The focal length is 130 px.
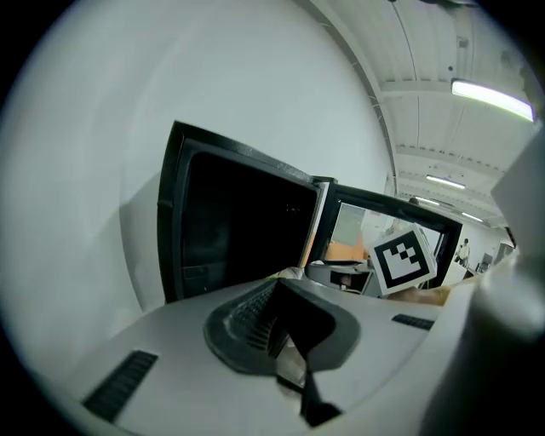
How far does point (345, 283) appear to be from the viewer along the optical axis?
16.2 centimetres

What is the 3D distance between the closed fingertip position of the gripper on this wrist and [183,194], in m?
0.17

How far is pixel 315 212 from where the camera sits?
37.3cm

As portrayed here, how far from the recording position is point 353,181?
1.28 metres

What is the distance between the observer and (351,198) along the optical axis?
12.07 inches

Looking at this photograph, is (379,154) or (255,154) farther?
(379,154)

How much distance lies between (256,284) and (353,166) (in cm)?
151.7

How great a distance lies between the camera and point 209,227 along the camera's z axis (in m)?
0.48

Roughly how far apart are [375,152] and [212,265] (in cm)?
248.2

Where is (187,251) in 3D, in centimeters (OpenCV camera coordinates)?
(-34.9, 14.3, 43.9)

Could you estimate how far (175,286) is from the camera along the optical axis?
0.575 ft

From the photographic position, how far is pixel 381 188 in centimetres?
236.4

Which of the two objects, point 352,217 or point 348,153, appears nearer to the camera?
point 352,217

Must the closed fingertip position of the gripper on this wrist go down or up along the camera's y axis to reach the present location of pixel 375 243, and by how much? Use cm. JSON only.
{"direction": "up", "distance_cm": 2.0}

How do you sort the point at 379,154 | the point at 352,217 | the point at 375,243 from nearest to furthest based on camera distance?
the point at 375,243, the point at 352,217, the point at 379,154

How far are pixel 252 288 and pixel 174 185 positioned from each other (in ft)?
0.55

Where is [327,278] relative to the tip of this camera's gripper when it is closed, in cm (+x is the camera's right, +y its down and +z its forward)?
(7.2, 4.5, 7.3)

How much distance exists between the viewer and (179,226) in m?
0.17

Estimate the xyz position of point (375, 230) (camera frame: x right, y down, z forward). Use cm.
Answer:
(159.4, 24.1, 177.6)

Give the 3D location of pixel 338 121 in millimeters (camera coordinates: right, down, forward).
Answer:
(522, -795, 879)

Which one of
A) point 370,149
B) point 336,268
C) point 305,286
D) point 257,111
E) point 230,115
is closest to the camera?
point 305,286

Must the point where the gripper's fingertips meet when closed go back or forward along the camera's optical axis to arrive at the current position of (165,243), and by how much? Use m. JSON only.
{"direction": "forward", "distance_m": 0.045}

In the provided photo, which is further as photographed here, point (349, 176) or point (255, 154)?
point (349, 176)

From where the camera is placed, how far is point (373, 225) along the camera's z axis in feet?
5.92

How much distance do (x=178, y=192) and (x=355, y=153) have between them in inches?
61.36

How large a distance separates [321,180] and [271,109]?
0.50m

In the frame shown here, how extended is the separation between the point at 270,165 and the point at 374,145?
223.4cm
